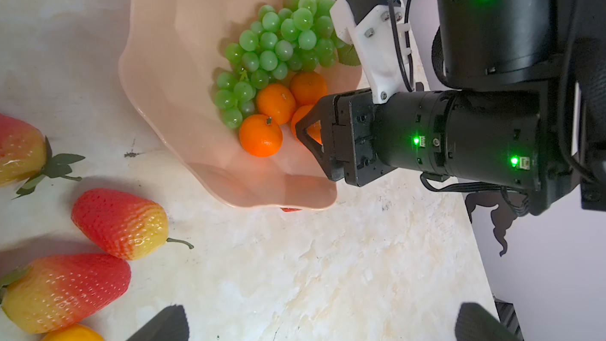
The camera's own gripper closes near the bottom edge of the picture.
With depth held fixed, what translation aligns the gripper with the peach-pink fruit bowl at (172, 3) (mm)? You'd go 127 mm left and 90 mm up.
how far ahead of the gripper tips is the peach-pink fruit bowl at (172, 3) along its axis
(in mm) 220 mm along the approach axis.
